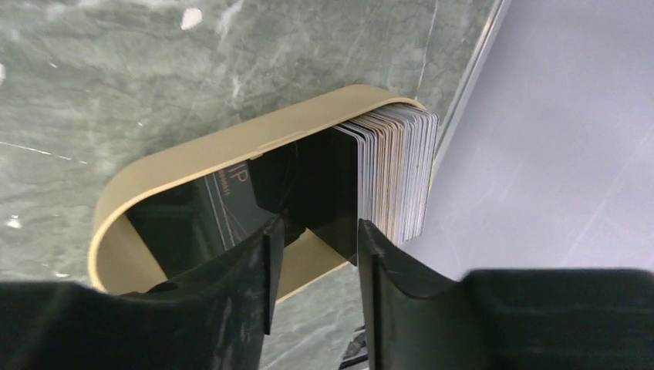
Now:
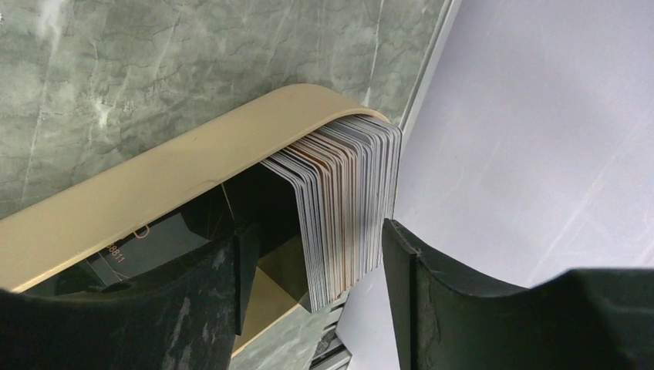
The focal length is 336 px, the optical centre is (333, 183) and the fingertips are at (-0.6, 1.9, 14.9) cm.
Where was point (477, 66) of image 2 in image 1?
[508, 91]
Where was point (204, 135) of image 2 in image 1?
[297, 108]
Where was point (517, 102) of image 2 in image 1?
[542, 121]
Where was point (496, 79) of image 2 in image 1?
[524, 102]
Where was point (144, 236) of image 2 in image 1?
[244, 180]
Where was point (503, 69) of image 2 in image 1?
[530, 94]
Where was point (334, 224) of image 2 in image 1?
[383, 176]
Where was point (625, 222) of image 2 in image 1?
[640, 220]
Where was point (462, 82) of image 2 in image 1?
[495, 104]
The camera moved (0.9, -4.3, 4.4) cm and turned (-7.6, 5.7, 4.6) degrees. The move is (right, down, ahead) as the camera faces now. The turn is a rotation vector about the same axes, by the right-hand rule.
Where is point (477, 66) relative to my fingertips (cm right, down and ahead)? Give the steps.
In image 1: (508, 91)
Lens distortion: small
Without the rotation = (508, 91) rotated by (7.6, -5.7, -4.6) degrees = (465, 34)
Disparity in y = 34 - 66 = -32 px
Pixels from centre = 34 - 183 = -149 px
Depth = (focal length · move down - pixels from centre · move ahead) / disparity = (336 · (-4.3) - (-149) · 4.4) / (-32) = (-1444.8 - (-655.6)) / (-32) = -789.2 / (-32) = 24.7 cm
Right of the camera = (x - centre x) · depth / focal length = (477 - 333) · 24.7 / 336 = 10.6 cm
Down from the camera = (y - centre y) · depth / focal length = (66 - 183) · 24.7 / 336 = -8.6 cm
Offset = (right, down, depth) - fingertips = (10.6, -8.6, 24.7) - (-0.6, 1.9, 14.9) = (11.2, -10.5, 9.8) cm
Between the fingers? no
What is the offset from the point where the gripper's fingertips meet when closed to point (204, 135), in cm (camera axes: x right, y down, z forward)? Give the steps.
In image 1: (297, 108)
Lens distortion: small
Without the rotation = (297, 108) rotated by (7.6, -5.7, -4.6) degrees = (252, 63)
Disparity in y = 63 - 135 = -72 px
Pixels from centre = 63 - 183 = -120 px
Depth = (focal length · move down - pixels from centre · move ahead) / disparity = (336 · (-4.3) - (-120) · 4.4) / (-72) = (-1444.8 - (-528)) / (-72) = -916.8 / (-72) = 12.7 cm
Right of the camera = (x - centre x) · depth / focal length = (204 - 333) · 12.7 / 336 = -4.9 cm
Down from the camera = (y - centre y) · depth / focal length = (135 - 183) · 12.7 / 336 = -1.8 cm
Offset = (right, down, depth) - fingertips = (-4.9, -1.8, 12.7) - (-0.6, 1.9, 14.9) = (-4.3, -3.7, -2.2) cm
Between the fingers? no
